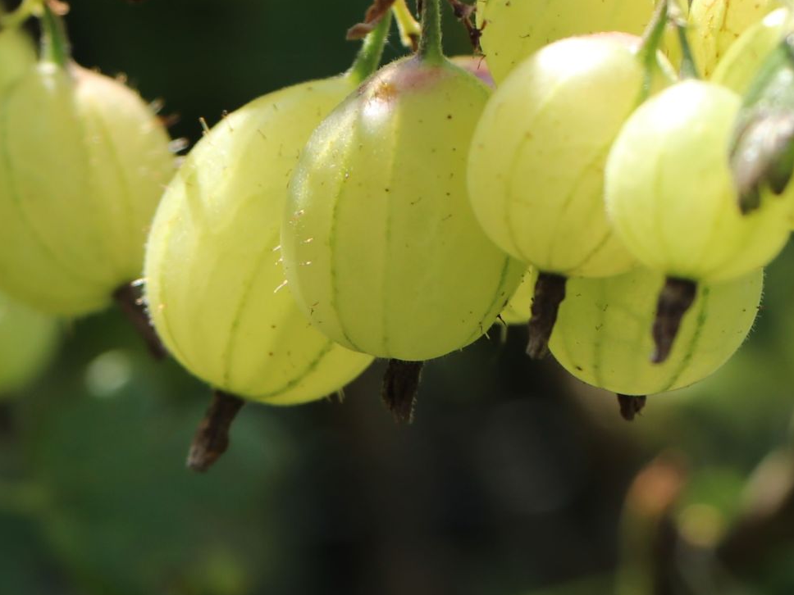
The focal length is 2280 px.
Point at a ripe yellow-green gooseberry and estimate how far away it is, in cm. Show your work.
Position in the image: (241, 256)
Edges: (241, 396), (244, 106)
Size in pixels = sqrt((244 - 241)^2 + (396 - 106)^2) = 290 px
Actual size ≈ 2.0 cm
Depth = focal length * actual size / size in pixels = 2280 * 2.0 / 290 = 15.7 cm
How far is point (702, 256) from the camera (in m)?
0.135
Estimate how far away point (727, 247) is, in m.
0.135
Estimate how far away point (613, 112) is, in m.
0.141
